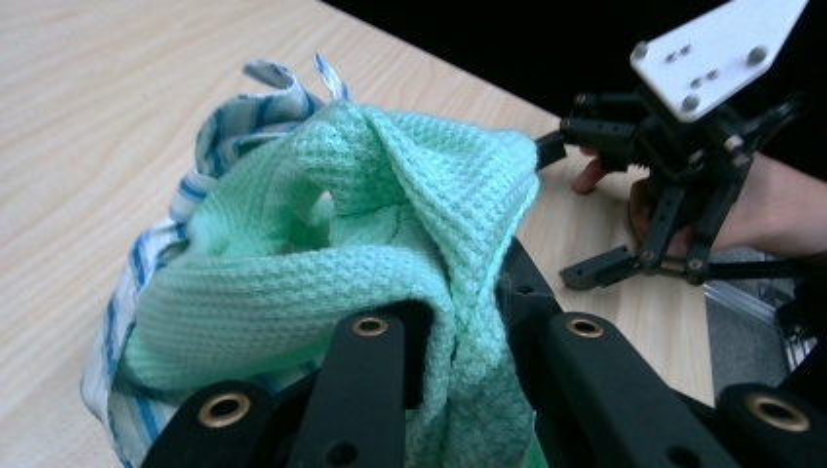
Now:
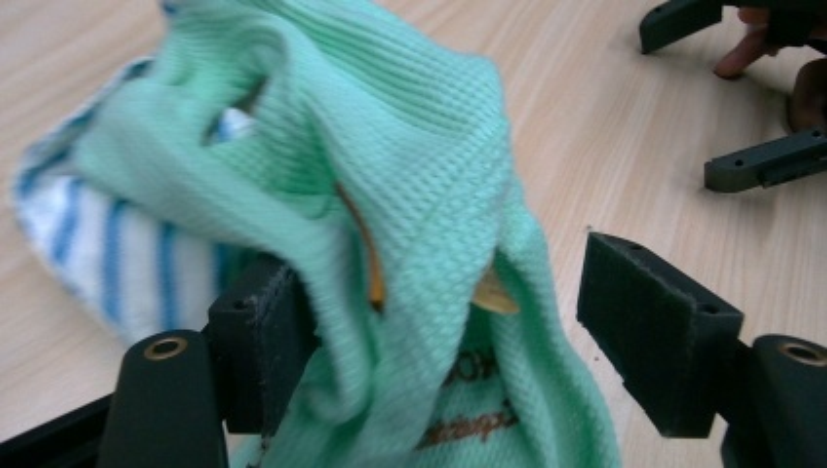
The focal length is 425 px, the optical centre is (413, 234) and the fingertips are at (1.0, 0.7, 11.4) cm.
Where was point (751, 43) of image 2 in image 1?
[593, 168]
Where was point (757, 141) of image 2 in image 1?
[604, 246]
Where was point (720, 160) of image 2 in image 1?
[568, 270]
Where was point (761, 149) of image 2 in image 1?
[593, 261]
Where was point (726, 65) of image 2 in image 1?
[579, 184]
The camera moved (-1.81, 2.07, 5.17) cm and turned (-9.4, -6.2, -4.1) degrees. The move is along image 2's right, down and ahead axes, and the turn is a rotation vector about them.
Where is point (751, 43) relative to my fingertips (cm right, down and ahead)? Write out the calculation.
Match in image 1: (593, 168)
Lens distortion: small
Corrected for the turn = (593, 168) rotated by (9.4, 6.2, 4.1) degrees = (666, 104)
Disparity in x = 666 - 751 = -85 px
Pixels from centre = 666 - 413 = 253 px
Depth = (focal length * move right - pixels from centre * move ahead) / disparity = (425 * (-1.81) - 253 * 5.17) / (-85) = (-769.25 - 1308.01) / (-85) = -2077.26 / (-85) = 24.4 cm
Right of the camera ≈ 19.6 cm
Down from the camera ≈ -11.1 cm
Offset = (right, down, depth) - fingertips = (19.6, -11.1, 24.4) - (1.0, 0.7, 11.4) = (18.6, -11.8, 13.0) cm
Between the fingers? no
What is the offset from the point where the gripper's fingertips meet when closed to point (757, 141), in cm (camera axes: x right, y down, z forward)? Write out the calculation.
Match in image 1: (604, 246)
Lens distortion: small
Corrected for the turn = (604, 246) rotated by (9.4, 6.2, 4.1) degrees = (665, 191)
Disparity in x = 665 - 757 = -92 px
Pixels from centre = 665 - 413 = 252 px
Depth = (focal length * move right - pixels from centre * move ahead) / disparity = (425 * (-1.81) - 252 * 5.17) / (-92) = (-769.25 - 1302.84) / (-92) = -2072.09 / (-92) = 22.5 cm
Right of the camera ≈ 18.4 cm
Down from the camera ≈ -5.0 cm
Offset = (right, down, depth) - fingertips = (18.4, -5.0, 22.5) - (1.0, 0.7, 11.4) = (17.4, -5.7, 11.1) cm
Between the fingers? no
